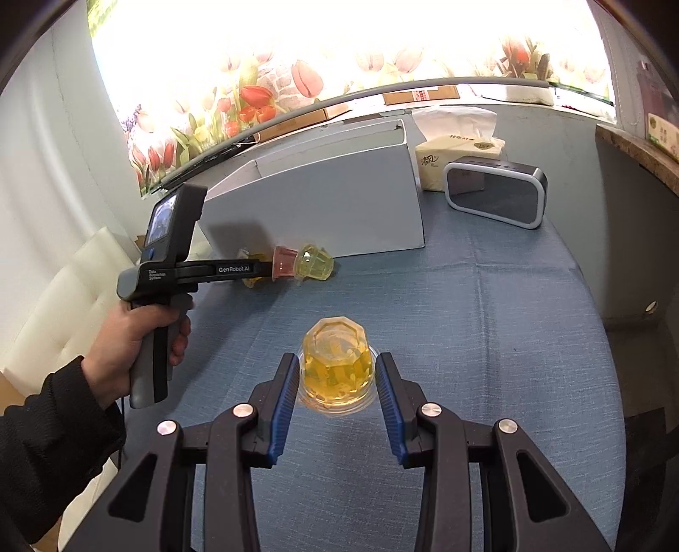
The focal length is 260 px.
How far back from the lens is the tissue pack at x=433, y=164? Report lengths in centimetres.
Roughly 34.2 cm.
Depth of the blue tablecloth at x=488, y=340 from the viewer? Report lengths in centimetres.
Roughly 17.4 cm.
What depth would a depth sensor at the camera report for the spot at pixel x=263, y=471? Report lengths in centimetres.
Roughly 15.1 cm.
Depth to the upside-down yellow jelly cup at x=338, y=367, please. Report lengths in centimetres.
Roughly 10.8 cm.
